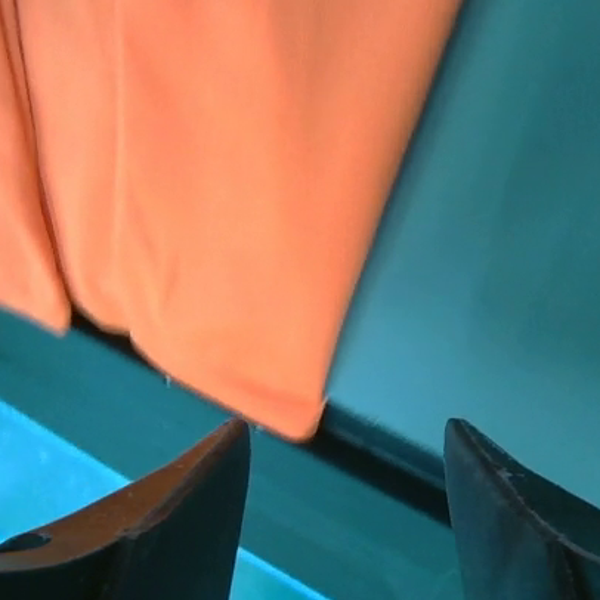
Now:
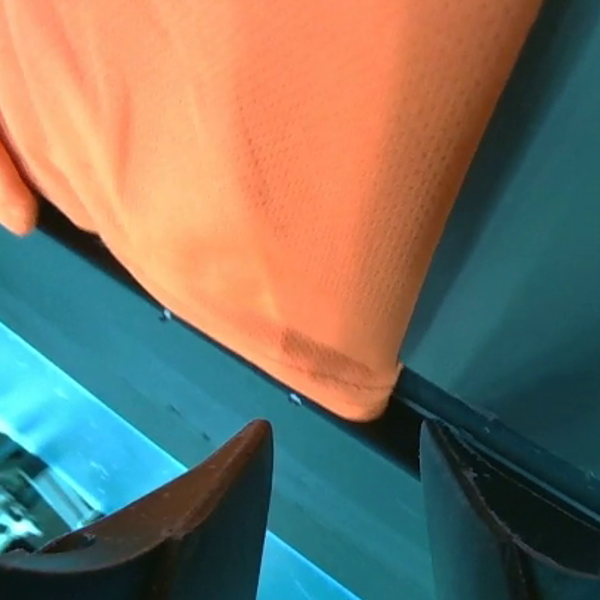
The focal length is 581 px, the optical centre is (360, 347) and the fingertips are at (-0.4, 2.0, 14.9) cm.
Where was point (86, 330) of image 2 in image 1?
[89, 401]
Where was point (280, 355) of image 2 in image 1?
[252, 399]
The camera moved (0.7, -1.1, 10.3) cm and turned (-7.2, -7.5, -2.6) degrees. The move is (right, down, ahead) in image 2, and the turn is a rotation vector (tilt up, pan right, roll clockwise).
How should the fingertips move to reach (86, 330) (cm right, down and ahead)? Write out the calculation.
Same point in image 1: (89, 401)
Lens distortion: small
With the camera's turn undone = (89, 401) rotated by (7.2, 7.5, 2.6) degrees = (177, 317)
Disparity in x = 177 − 86 = 91 px
Pixels from centre = 177 − 360 = -183 px
Depth = (focal length × move right − pixels from centre × move ahead) ÷ disparity = (581 × 0.7 − (-183) × 10.3) ÷ 91 = (406.7 − (-1884.9)) ÷ 91 = 2291.6 ÷ 91 = 25.2 cm
Right of the camera = (x − centre x) × depth ÷ focal length = (86 − 360) × 25.2 ÷ 581 = -11.9 cm
Down from the camera = (y − centre y) × depth ÷ focal length = (330 − 347) × 25.2 ÷ 581 = -0.7 cm
Offset = (right, down, depth) − fingertips = (-11.9, -0.7, 25.2) − (-0.4, 2.0, 14.9) = (-11.5, -2.7, 10.3) cm
Is that point where the fingertips would close? no
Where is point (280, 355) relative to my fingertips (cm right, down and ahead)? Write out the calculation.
Same point in image 1: (252, 399)
Lens distortion: small
With the camera's turn undone = (252, 399) rotated by (7.2, 7.5, 2.6) degrees = (329, 322)
Disparity in x = 329 − 280 = 49 px
Pixels from centre = 329 − 360 = -31 px
Depth = (focal length × move right − pixels from centre × move ahead) ÷ disparity = (581 × 0.7 − (-31) × 10.3) ÷ 49 = (406.7 − (-319.3)) ÷ 49 = 726 ÷ 49 = 14.8 cm
Right of the camera = (x − centre x) × depth ÷ focal length = (280 − 360) × 14.8 ÷ 581 = -2.0 cm
Down from the camera = (y − centre y) × depth ÷ focal length = (355 − 347) × 14.8 ÷ 581 = 0.2 cm
Offset = (right, down, depth) − fingertips = (-2.0, 0.2, 14.8) − (-0.4, 2.0, 14.9) = (-1.6, -1.8, -0.1) cm
Is that point where the fingertips would close? maybe
